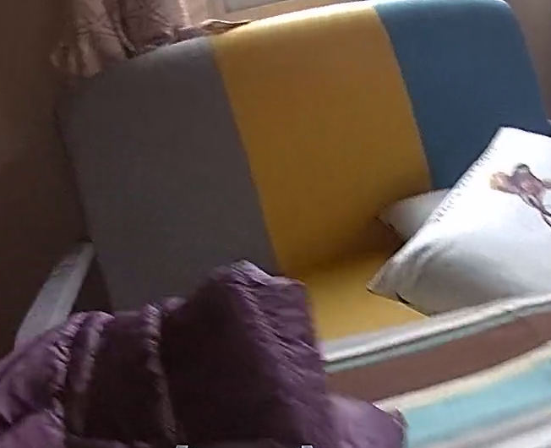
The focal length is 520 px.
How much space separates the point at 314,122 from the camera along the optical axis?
107.0cm

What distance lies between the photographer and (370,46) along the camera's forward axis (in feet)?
3.541

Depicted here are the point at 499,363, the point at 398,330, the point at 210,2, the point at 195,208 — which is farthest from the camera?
the point at 210,2

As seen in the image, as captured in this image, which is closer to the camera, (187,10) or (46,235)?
(187,10)

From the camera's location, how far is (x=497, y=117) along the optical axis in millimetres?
1118

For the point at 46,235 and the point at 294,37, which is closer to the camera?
the point at 294,37

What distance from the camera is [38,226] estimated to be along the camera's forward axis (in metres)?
1.370

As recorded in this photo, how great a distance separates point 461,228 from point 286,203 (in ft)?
1.368

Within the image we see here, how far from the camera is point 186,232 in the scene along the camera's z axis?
41.55 inches

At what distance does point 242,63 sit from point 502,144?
53.6cm

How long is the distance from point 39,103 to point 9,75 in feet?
0.397

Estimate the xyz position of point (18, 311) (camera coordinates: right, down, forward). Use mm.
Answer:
(-780, 239, 1431)

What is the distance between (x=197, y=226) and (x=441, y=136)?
561 millimetres

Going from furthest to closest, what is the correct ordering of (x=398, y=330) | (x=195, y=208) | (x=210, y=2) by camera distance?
1. (x=210, y=2)
2. (x=195, y=208)
3. (x=398, y=330)

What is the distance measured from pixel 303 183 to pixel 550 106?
87.5 cm

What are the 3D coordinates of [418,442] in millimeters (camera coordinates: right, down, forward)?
(100, 144, 323)

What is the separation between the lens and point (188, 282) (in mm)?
1062

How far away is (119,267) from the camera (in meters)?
1.048

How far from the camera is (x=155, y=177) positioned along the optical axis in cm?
104.8

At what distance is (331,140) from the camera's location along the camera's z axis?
1.076 m

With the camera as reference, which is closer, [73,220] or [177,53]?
[177,53]

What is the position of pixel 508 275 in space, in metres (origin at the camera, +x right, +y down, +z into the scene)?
(0.314, 0.057, 0.654)

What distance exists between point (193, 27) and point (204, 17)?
8.6cm
